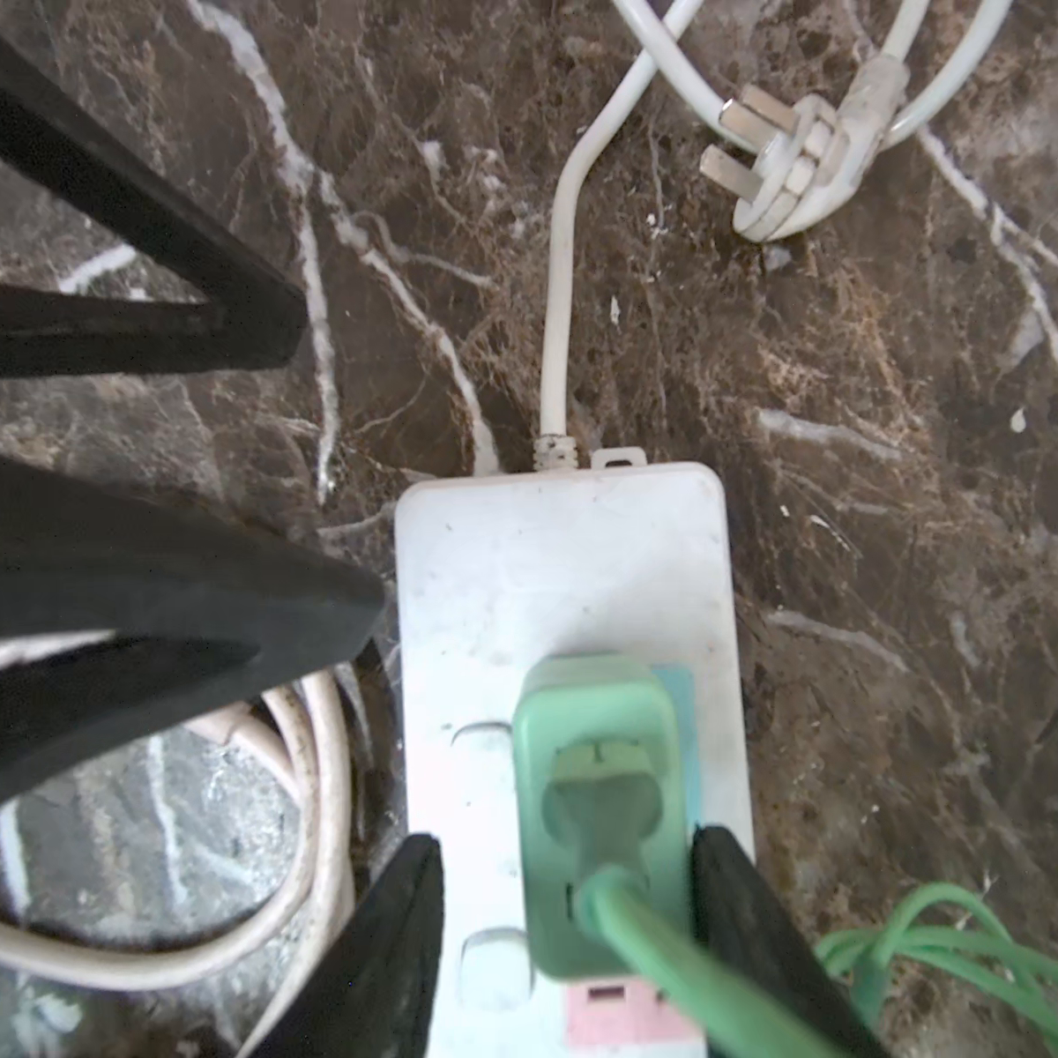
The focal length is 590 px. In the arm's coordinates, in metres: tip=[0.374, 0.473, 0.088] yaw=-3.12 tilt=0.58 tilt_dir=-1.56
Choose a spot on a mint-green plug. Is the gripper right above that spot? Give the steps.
Mint-green plug: pixel (600, 805)
Going straight down, the gripper lands at: (559, 862)
Offset right in the picture ≈ 0.006 m
Offset up in the picture ≈ 0.013 m
Picture right, in the arm's axes = (cos(yaw), sin(yaw)) = (cos(-3.12), sin(-3.12)) = (-1.000, -0.022)
Picture up, in the arm's axes = (-sin(yaw), cos(yaw)) = (0.022, -1.000)
Move = offset right × picture right + offset up × picture up = 0.006 × (-1.000, -0.022) + 0.013 × (0.022, -1.000) = (-0.006, -0.013) m
Goal = tip + move = (0.374, 0.473) + (-0.006, -0.013) = (0.368, 0.460) m
Length of the move = √((-0.006)² + (-0.013)²) = 0.014 m
Lined up (within 0.02 m)? 0.014 < 0.02, so yes
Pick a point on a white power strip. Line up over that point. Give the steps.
White power strip: pixel (546, 567)
Going straight down, the gripper lands at: (559, 862)
Offset right in the picture ≈ -0.003 m
Offset up in the picture ≈ 0.046 m
Picture right, in the arm's axes = (cos(yaw), sin(yaw)) = (cos(-3.12), sin(-3.12)) = (-1.000, -0.022)
Picture up, in the arm's axes = (-sin(yaw), cos(yaw)) = (0.022, -1.000)
Move = offset right × picture right + offset up × picture up = -0.003 × (-1.000, -0.022) + 0.046 × (0.022, -1.000) = (0.004, -0.046) m
Goal = tip + move = (0.374, 0.473) + (0.004, -0.046) = (0.378, 0.427) m
Length of the move = √(0.004² + (-0.046)²) = 0.046 m
Already lined up (within 0.02 m)? 0.046 ≥ 0.02, so no
